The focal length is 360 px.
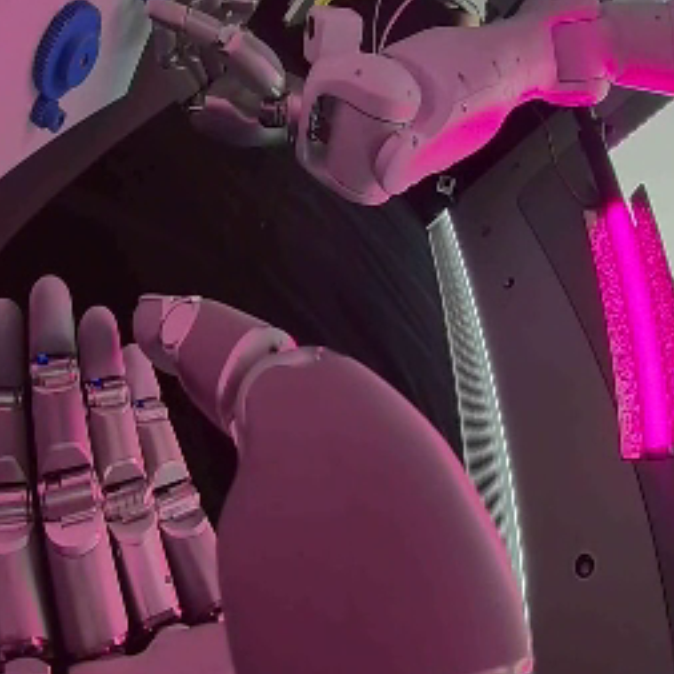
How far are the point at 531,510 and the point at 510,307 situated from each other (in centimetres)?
107.8

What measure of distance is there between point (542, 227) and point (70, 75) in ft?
8.999

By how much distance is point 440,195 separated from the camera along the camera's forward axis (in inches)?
123.56

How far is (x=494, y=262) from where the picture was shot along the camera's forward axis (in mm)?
2566

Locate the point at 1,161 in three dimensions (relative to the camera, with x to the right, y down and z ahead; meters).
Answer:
(-0.226, -0.114, 0.171)

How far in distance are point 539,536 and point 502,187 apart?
220.1cm

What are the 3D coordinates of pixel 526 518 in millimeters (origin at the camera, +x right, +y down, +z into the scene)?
(969, 665, 1589)

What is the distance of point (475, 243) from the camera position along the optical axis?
280.1 cm

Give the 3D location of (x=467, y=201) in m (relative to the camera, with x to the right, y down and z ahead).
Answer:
(1.171, -0.970, 3.098)

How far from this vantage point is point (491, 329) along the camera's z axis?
232.6 centimetres

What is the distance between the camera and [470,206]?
9.990 feet

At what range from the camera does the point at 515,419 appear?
1.904 m

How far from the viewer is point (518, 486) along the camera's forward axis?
1708mm

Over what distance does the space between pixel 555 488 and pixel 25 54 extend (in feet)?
6.636

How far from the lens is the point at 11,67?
0.136 m

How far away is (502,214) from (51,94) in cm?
300.4

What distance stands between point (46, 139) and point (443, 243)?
308.7cm

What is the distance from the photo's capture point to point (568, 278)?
2017 mm
